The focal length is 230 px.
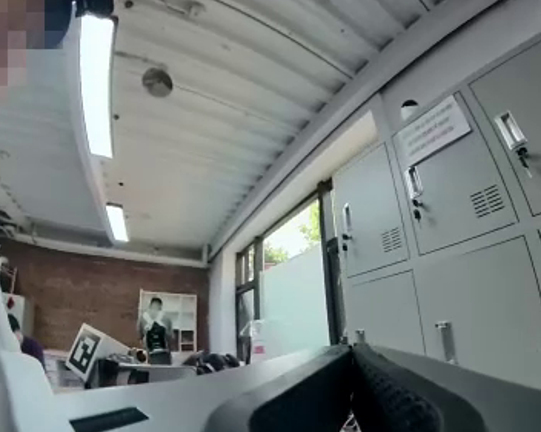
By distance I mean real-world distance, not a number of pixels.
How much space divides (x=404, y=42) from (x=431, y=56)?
0.191 meters

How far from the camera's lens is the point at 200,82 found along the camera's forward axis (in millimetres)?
1737

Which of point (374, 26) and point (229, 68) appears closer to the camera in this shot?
point (374, 26)

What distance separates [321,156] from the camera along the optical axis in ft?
6.454

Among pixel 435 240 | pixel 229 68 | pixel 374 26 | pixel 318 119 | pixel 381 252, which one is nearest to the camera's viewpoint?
pixel 435 240

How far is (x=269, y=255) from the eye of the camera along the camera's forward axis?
344.7 centimetres

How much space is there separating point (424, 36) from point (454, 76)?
34.0cm

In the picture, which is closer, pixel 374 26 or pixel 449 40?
pixel 449 40

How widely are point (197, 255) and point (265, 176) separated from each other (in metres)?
3.010

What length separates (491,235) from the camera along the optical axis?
1.122 feet

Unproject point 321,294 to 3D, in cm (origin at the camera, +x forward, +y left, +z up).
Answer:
(213.2, -46.6, -75.8)

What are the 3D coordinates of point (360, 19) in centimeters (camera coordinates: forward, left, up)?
(116.7, -46.2, 127.0)

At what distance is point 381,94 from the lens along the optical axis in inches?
55.47

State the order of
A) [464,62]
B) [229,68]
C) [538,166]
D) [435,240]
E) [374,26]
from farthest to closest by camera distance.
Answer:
[229,68], [374,26], [464,62], [435,240], [538,166]

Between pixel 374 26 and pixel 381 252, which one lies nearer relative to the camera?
pixel 381 252

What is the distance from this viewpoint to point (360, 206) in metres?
0.760

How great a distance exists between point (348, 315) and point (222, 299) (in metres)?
3.701

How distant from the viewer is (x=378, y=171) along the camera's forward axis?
71.0 cm

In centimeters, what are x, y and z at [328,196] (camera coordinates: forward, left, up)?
(220.9, -54.6, 19.8)

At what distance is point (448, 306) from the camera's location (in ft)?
1.314

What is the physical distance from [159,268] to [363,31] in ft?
16.207

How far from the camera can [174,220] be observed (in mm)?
3946

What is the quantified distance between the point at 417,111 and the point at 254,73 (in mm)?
1395
